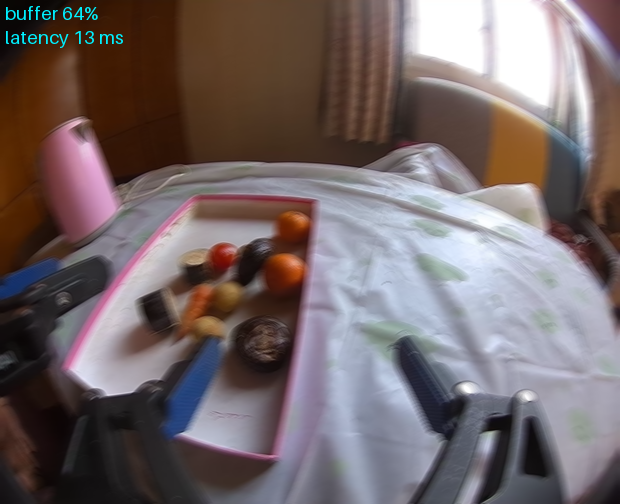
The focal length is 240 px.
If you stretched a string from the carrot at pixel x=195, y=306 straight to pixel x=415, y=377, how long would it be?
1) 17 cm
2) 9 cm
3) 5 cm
1
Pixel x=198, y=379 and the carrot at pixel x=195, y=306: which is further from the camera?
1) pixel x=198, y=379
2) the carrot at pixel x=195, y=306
2
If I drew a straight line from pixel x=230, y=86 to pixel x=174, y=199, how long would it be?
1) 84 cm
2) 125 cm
2
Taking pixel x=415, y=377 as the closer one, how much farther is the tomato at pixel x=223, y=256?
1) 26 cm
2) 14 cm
2
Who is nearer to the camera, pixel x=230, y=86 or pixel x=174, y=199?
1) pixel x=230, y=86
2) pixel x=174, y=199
2
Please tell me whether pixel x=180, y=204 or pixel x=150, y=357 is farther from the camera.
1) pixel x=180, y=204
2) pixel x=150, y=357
1
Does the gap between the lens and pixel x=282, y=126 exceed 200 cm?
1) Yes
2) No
2
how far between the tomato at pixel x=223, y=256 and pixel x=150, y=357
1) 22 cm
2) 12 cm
2
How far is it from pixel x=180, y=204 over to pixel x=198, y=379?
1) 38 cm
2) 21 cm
1
